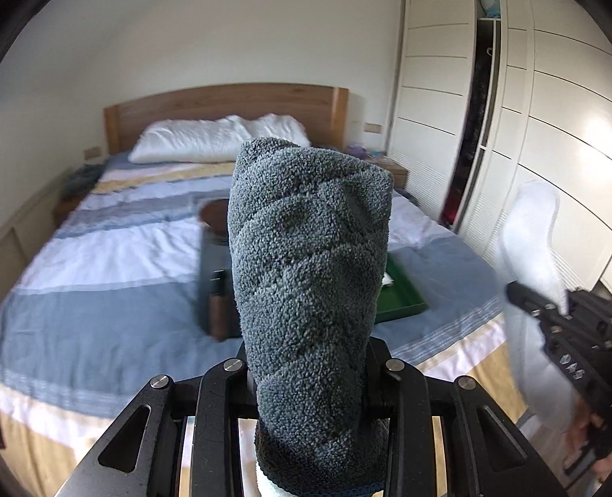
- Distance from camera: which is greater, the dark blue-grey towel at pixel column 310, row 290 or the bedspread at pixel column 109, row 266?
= bedspread
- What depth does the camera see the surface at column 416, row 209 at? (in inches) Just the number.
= 35.6
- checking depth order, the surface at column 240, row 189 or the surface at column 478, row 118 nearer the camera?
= surface at column 240, row 189
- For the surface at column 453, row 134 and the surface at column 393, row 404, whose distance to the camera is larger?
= surface at column 453, row 134
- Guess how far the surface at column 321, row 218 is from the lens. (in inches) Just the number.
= 3.4
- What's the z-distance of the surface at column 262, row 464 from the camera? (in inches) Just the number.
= 2.3
